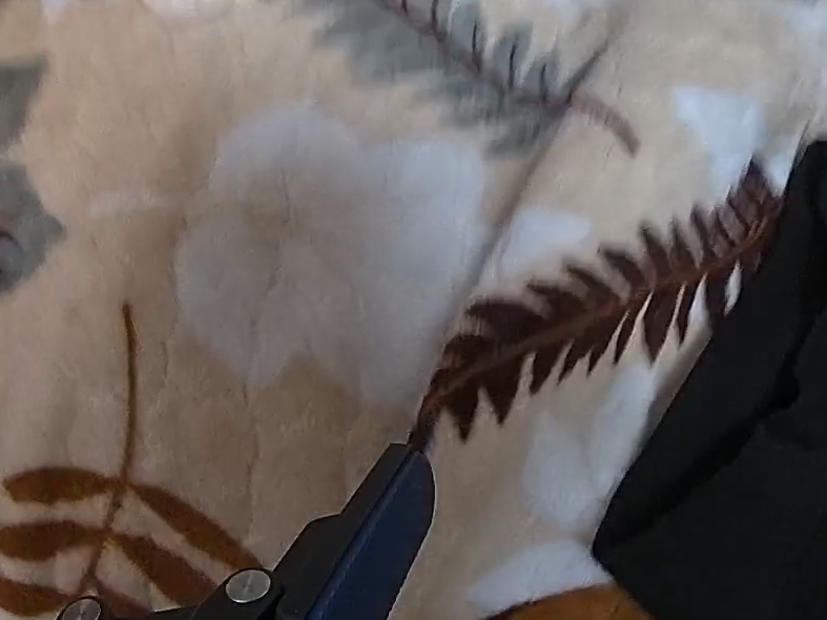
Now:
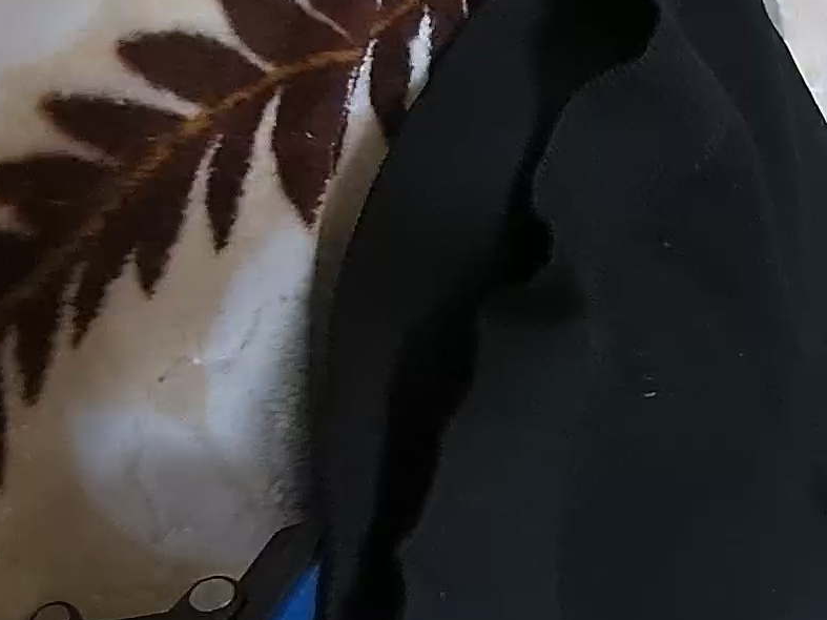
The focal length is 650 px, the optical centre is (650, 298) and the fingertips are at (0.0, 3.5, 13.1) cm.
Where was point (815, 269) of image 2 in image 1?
out of view
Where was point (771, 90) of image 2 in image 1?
out of view
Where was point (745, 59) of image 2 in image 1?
out of view
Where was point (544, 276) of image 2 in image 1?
[792, 412]
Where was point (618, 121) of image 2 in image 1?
out of view
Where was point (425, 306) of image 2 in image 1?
[720, 421]
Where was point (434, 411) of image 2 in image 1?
[699, 478]
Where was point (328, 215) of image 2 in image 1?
[672, 367]
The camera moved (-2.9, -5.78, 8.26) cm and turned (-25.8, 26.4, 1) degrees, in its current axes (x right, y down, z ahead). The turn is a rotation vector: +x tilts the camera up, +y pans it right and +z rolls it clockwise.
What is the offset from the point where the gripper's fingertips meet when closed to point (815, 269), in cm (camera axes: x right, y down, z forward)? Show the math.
Match in image 1: out of view, so can't triangulate
Depth ≈ 27.5 cm
Right of the camera ≈ 7.2 cm
Down from the camera ≈ -1.3 cm
From the fingertips = (right, down, depth) - fingertips = (7.2, -1.3, 27.5) - (0.0, 3.5, 13.1) = (7.2, -4.8, 14.4) cm
Would the fingertips close on that exact spot? no
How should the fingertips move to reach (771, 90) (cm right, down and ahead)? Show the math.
Match in image 1: out of view, so can't triangulate
Depth ≈ 22.1 cm
Right of the camera ≈ 4.3 cm
Down from the camera ≈ -7.4 cm
From the fingertips = (right, down, depth) - fingertips = (4.3, -7.4, 22.1) - (0.0, 3.5, 13.1) = (4.3, -10.9, 9.0) cm
Would the fingertips close on that exact spot? no
